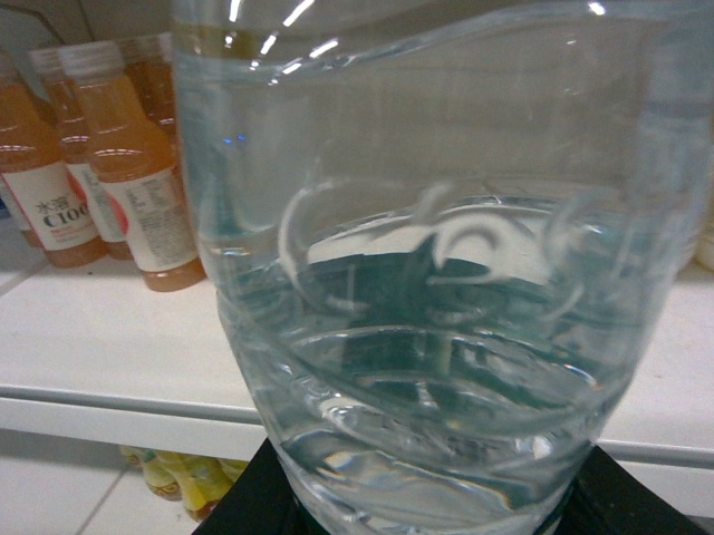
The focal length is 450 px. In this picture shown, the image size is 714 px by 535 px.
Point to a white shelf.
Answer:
[102,336]

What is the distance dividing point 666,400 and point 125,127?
40.4 cm

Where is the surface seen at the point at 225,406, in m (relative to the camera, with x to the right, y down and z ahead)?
(-0.088, 0.080, 0.278)

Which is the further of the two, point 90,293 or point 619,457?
point 90,293

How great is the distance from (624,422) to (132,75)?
408 millimetres

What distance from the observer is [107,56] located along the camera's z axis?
1.032ft

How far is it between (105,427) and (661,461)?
337 millimetres

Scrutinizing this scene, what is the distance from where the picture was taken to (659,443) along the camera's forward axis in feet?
0.741

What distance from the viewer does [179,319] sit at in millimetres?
362

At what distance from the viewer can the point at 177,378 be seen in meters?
0.305

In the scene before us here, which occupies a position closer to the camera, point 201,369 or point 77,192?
point 201,369

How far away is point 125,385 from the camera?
1.007 feet

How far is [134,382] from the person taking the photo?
30.7 cm

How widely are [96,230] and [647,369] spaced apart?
499 millimetres

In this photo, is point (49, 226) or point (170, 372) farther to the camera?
point (49, 226)

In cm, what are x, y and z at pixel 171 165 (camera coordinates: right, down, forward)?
(-15.7, -9.1, 35.6)

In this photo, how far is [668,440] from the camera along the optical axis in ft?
0.744

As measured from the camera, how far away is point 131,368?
1.050ft
